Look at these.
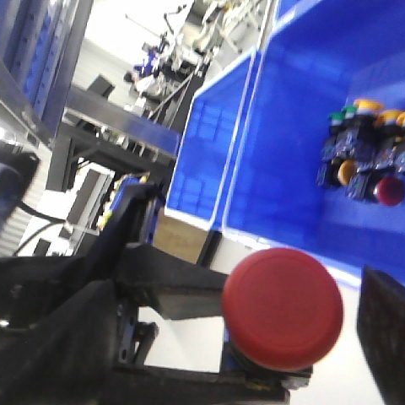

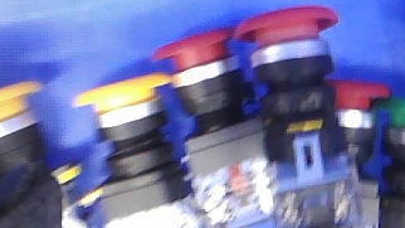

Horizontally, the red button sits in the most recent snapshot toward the right.
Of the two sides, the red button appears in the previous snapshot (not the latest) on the right.
